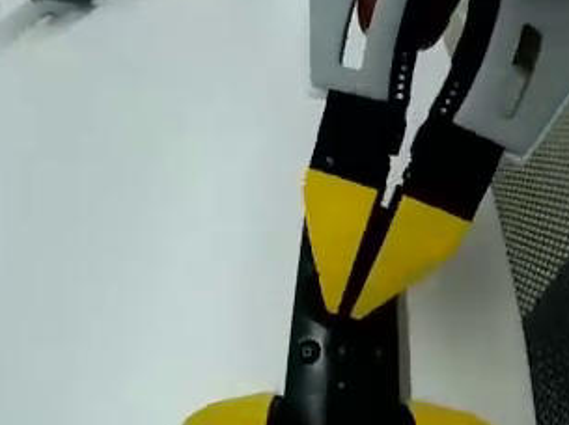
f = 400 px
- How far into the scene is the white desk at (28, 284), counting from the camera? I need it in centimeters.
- 18.6 cm
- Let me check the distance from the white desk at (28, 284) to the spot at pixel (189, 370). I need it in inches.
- 4.4 in
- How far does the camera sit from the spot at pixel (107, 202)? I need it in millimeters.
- 218 mm
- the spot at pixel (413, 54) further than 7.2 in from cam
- no
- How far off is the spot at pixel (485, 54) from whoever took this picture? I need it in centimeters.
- 9.4 cm
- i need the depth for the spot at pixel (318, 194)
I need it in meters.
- 0.124 m
